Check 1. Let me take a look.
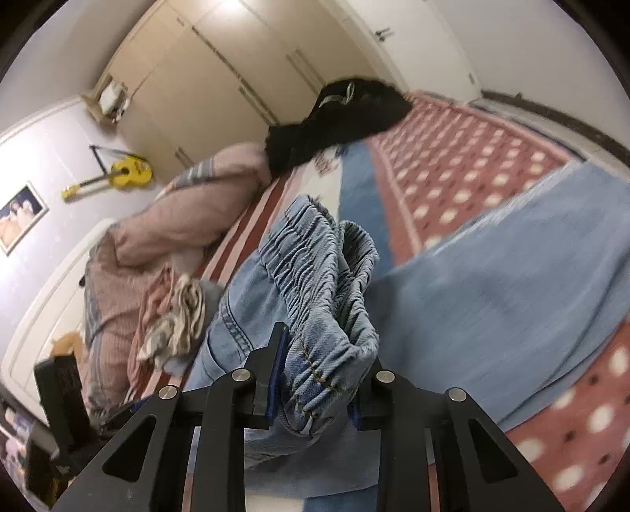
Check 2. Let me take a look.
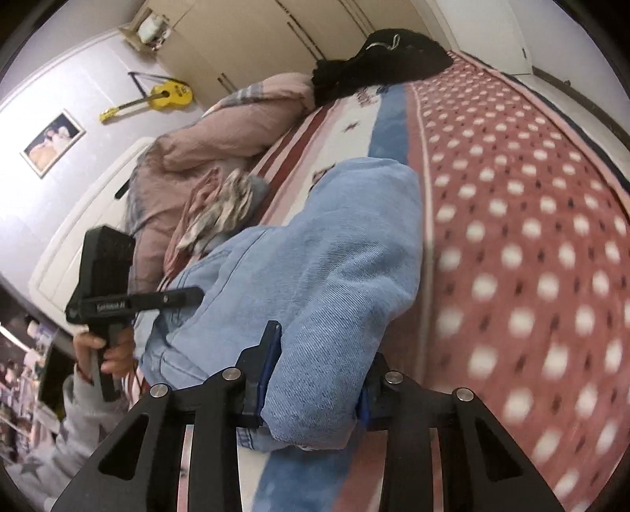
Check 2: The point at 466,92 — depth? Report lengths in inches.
13.8

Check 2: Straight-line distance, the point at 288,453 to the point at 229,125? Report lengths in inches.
37.2

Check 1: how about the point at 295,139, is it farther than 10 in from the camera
Yep

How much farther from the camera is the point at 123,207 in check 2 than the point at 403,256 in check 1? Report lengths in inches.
39.2

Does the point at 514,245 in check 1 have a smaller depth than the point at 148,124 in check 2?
Yep

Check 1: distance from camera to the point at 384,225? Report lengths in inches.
12.2

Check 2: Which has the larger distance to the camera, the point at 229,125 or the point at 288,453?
point at 229,125

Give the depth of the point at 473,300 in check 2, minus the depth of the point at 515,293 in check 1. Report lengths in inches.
1.8

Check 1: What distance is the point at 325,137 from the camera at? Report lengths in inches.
28.9

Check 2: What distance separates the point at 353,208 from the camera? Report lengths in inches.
5.1

